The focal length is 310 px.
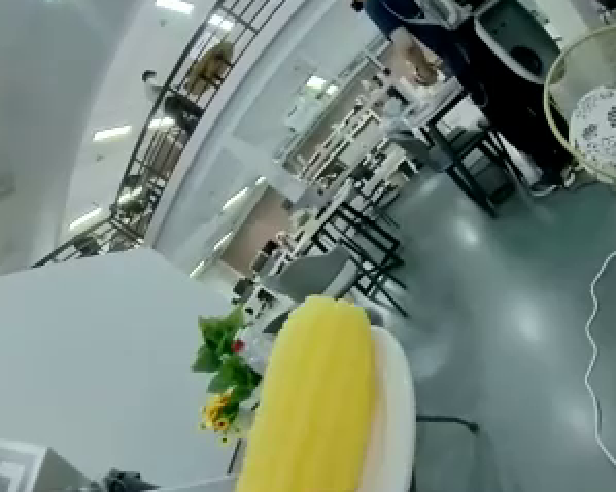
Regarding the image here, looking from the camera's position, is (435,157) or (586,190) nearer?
(586,190)

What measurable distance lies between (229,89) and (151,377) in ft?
12.483

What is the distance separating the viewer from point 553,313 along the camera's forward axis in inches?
36.70

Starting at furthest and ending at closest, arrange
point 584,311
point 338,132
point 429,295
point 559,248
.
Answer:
point 338,132 → point 429,295 → point 559,248 → point 584,311

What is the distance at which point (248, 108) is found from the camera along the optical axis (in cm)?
465.3

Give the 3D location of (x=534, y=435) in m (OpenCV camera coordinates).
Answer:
(0.684, 0.546, 0.659)

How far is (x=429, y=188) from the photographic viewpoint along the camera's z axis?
341.6 centimetres

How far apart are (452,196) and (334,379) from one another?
2.919 meters

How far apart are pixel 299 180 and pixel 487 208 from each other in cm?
328.8

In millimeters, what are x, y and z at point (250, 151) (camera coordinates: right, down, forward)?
(-841, -1374, 4795)

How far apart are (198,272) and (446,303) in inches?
187.92

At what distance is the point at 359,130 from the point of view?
4458mm

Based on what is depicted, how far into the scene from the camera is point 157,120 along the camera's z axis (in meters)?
4.995

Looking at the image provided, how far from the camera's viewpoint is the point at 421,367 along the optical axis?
1403 mm

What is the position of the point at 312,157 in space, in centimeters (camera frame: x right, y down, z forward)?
(3.9, -130.1, 482.0)

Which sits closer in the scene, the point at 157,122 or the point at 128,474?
the point at 128,474

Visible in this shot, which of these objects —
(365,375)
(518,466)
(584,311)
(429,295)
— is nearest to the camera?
(365,375)

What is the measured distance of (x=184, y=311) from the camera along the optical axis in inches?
120.34

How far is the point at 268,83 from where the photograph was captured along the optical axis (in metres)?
4.569

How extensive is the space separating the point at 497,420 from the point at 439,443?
0.265 meters

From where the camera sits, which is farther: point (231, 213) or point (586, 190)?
point (231, 213)

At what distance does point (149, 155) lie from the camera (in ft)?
17.140

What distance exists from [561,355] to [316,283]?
1353mm
